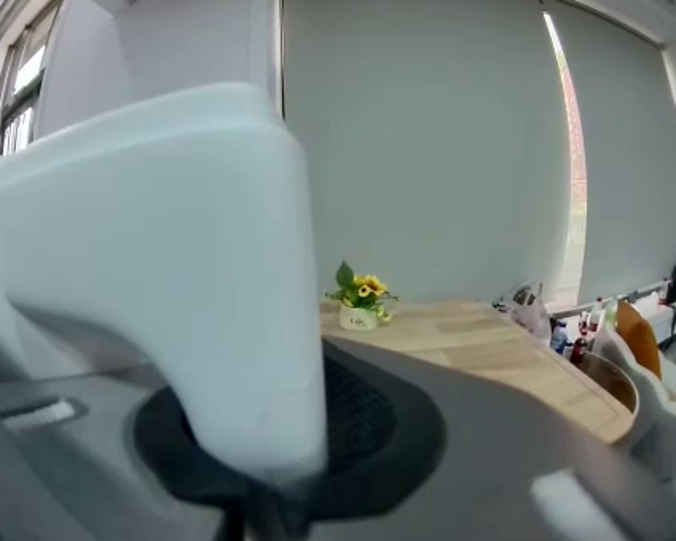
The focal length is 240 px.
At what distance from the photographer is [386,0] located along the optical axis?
2.775 feet

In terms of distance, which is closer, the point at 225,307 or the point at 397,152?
the point at 225,307

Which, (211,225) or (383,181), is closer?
(211,225)

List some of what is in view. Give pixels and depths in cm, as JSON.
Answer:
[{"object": "kettle handle", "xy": [184, 257], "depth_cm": 4.8}]

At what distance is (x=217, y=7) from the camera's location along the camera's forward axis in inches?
28.12

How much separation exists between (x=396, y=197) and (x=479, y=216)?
1.510ft

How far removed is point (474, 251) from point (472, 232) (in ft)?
0.334

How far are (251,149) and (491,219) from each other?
4.713 feet

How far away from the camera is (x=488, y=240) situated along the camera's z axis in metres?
1.219

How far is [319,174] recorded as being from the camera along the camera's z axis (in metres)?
1.142

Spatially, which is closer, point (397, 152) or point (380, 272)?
point (397, 152)

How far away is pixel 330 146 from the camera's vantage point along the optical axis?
1.100 meters

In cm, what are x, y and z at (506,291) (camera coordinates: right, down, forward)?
(95.7, 14.9, 129.6)

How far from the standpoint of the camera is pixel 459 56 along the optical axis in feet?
3.091

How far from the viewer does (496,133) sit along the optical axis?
1.061m

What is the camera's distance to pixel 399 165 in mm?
1123

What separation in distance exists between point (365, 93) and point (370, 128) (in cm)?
19.3

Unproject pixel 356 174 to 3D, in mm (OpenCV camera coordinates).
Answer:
(102, -471, 1140)
